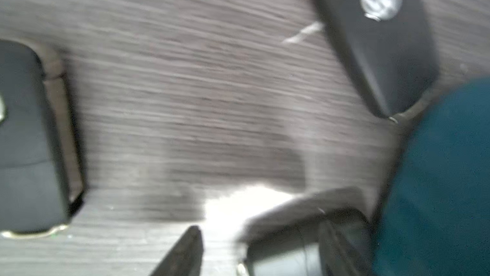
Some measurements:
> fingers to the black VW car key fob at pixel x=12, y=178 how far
0.090 metres
